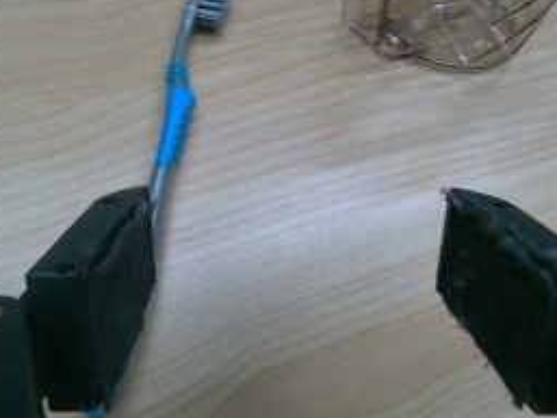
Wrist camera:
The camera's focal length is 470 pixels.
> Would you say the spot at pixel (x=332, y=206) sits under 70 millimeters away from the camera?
No
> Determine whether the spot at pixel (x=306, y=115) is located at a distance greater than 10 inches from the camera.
No
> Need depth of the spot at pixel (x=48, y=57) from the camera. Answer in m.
0.192 meters
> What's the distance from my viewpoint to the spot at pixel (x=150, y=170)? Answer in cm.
17.1 centimeters
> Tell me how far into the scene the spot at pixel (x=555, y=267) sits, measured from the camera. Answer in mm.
72 millimeters
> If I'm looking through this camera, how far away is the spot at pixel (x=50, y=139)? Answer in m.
0.172 meters
